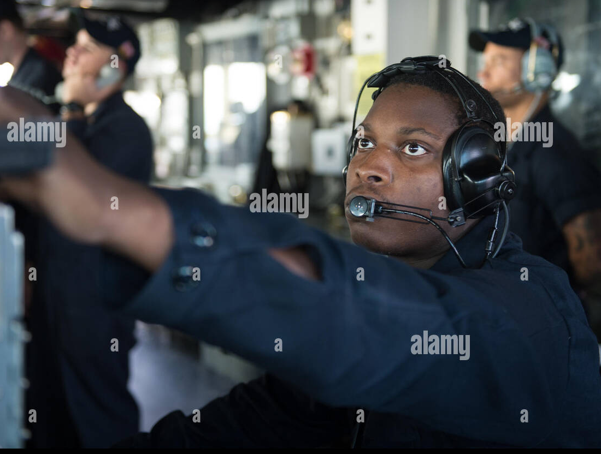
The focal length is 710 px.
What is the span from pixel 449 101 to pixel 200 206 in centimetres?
70

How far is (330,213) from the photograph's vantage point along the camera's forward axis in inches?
180

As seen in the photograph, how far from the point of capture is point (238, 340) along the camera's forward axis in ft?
1.77

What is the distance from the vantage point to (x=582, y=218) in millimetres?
2373

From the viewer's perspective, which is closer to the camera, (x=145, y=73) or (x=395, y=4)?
(x=395, y=4)

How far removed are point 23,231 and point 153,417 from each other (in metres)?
1.41

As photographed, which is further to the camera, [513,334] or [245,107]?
[245,107]

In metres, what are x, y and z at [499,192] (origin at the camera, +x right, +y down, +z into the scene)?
(0.31, -0.05, 1.12)

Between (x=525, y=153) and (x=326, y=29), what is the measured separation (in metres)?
3.53

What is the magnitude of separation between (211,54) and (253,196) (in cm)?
351

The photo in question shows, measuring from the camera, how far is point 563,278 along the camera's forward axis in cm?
96

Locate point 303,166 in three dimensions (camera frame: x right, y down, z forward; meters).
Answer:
(0.02, -0.48, 5.56)

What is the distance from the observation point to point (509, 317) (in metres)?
0.74

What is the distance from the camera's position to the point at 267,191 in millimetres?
4871

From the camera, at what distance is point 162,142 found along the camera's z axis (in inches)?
331

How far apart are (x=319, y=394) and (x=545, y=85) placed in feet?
7.49

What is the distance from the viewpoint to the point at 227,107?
7.19 meters

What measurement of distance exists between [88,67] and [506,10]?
7.83 ft

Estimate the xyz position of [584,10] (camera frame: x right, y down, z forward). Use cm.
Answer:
(140, -107, 355)

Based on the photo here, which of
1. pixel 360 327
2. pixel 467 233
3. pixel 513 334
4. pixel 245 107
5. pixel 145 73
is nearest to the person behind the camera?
pixel 360 327

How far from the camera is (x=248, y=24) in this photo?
675 cm

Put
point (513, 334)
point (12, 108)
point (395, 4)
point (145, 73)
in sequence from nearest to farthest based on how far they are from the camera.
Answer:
point (12, 108) < point (513, 334) < point (395, 4) < point (145, 73)

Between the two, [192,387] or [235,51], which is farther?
[235,51]
